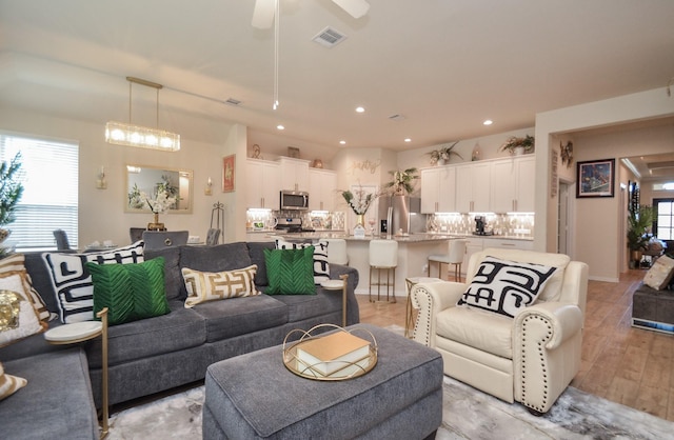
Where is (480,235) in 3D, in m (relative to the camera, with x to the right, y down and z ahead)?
(2.95, 0.31, 6.56)

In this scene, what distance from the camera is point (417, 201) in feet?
25.0

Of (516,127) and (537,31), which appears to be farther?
(516,127)

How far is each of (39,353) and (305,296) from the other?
1.72m

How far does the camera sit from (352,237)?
479cm

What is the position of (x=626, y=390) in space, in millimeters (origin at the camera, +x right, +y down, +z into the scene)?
(2060, 1212, 2281)

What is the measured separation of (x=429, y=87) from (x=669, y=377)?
3657mm

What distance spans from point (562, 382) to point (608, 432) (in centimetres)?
31

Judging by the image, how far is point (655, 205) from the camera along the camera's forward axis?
10352mm

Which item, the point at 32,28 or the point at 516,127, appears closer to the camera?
the point at 32,28

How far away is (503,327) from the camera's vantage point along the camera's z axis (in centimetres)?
205

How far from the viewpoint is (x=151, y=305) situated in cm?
212

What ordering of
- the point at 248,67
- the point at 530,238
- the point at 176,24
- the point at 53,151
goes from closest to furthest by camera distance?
the point at 176,24 < the point at 248,67 < the point at 53,151 < the point at 530,238

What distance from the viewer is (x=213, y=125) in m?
5.94

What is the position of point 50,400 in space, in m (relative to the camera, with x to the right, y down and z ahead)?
(-1.05, 0.66, 1.17)

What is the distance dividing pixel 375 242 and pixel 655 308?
3.11 meters

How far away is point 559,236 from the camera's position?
261 inches

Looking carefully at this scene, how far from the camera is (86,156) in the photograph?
5.19 m

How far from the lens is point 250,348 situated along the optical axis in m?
2.39

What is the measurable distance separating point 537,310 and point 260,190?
553cm

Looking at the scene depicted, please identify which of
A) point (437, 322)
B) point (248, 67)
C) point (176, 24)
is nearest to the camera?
point (437, 322)

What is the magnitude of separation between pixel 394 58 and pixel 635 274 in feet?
24.9

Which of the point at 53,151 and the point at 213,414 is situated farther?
the point at 53,151
